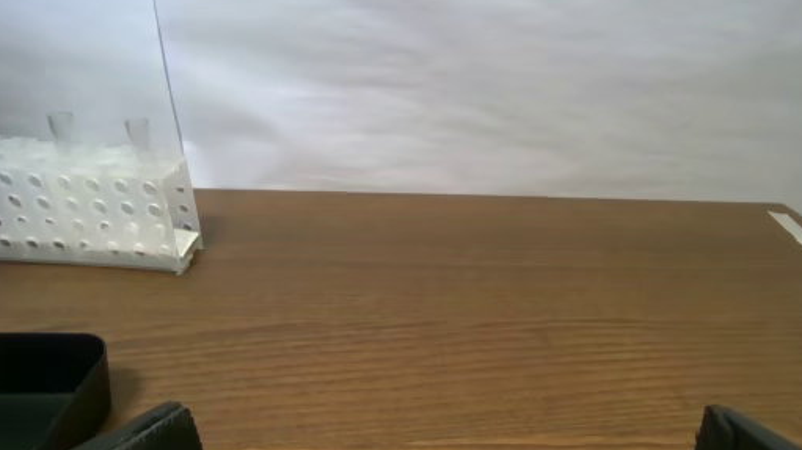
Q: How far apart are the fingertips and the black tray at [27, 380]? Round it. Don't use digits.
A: thirteen inches
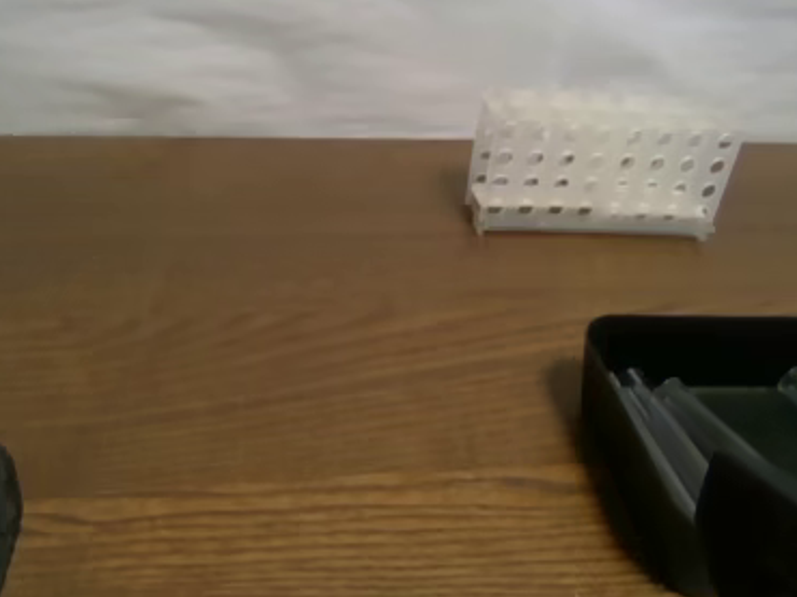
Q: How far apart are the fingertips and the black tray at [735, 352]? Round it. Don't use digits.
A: fourteen inches
